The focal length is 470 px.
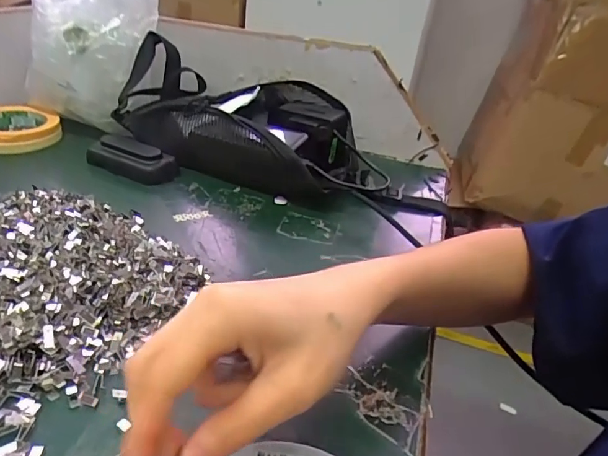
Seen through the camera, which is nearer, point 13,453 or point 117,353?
point 13,453

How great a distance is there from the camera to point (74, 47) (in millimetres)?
540

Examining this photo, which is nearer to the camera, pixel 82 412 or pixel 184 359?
pixel 184 359

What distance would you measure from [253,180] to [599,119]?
1120 millimetres

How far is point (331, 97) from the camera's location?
544mm

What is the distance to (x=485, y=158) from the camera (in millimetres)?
1432

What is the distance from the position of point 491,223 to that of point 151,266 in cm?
129.1

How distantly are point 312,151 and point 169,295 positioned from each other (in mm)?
275

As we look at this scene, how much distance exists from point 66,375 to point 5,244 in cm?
12.9

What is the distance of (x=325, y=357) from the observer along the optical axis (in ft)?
0.68

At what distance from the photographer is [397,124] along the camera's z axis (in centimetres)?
61.4

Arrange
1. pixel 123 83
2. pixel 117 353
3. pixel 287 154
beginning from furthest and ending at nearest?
1. pixel 123 83
2. pixel 287 154
3. pixel 117 353

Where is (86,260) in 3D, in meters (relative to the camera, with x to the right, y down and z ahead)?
(-0.164, 0.025, 0.344)

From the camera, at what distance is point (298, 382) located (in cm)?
20.0

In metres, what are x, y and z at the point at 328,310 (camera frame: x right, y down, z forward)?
(0.011, 0.038, 0.219)

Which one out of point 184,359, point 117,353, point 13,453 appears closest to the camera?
point 184,359

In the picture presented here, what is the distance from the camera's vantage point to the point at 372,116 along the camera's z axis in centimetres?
60.9

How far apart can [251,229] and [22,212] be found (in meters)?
0.20

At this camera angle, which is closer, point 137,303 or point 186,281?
point 137,303

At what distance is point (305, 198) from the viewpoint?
0.49 m

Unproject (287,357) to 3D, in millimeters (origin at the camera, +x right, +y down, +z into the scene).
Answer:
(-7, 56, 202)

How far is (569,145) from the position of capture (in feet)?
4.20

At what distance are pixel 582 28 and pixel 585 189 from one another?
42.3 centimetres
